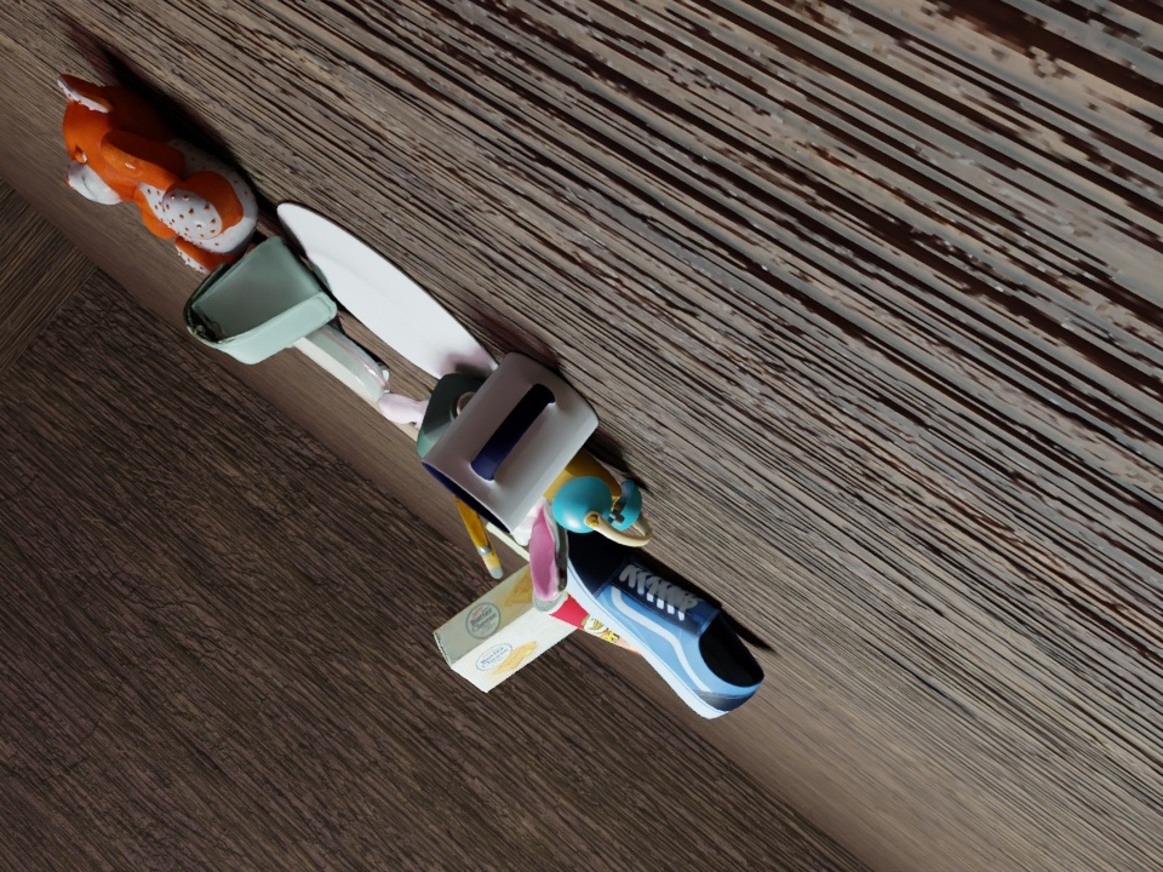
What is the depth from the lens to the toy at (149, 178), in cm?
87.4
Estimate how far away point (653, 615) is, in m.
1.030
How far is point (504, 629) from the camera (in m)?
1.288
